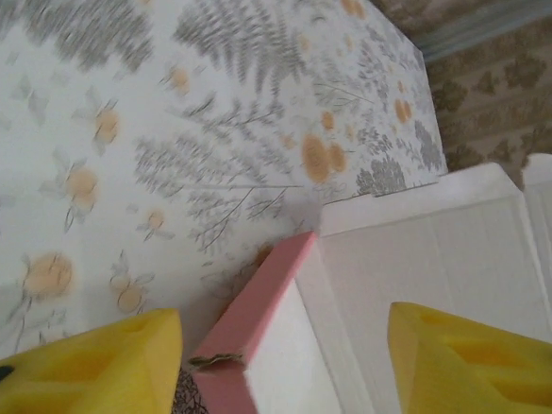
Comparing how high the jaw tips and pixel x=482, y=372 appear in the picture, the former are higher.
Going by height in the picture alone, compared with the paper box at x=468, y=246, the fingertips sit lower.
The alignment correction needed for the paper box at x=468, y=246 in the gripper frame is 11 centimeters right and 5 centimeters down.
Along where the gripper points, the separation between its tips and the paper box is 10 centimeters.
